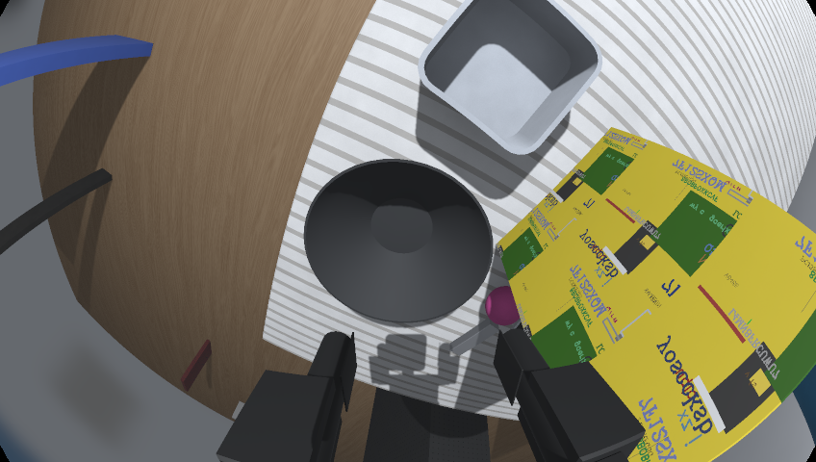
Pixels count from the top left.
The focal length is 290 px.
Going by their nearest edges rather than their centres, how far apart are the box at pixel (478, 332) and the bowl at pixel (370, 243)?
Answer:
About 8.8 centimetres
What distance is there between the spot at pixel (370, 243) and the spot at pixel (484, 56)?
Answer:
About 19.9 centimetres
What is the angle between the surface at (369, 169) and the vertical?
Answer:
About 39°
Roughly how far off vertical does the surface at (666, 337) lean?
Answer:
About 0°
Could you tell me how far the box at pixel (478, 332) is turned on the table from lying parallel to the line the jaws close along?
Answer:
About 50°
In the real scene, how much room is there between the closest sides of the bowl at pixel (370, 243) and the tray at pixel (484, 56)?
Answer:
About 3.8 centimetres
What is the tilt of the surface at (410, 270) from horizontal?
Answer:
About 43°
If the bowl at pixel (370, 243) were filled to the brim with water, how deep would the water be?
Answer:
About 4.9 centimetres
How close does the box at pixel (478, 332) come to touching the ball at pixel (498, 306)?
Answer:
About 1.9 centimetres
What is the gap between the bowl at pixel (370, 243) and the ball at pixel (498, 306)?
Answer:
About 4.5 centimetres
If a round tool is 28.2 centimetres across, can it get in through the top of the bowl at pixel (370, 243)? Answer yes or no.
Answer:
No
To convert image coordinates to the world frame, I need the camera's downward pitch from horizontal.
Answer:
About 61°
